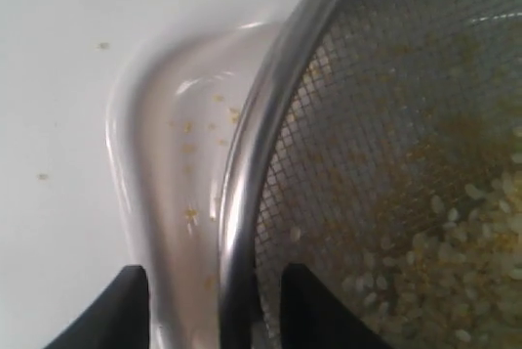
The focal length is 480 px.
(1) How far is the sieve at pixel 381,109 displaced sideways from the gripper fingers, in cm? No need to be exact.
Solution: right by 5 cm
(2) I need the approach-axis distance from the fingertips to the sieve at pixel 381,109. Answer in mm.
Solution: ~30 mm
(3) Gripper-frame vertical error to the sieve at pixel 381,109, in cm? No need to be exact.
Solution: up by 4 cm
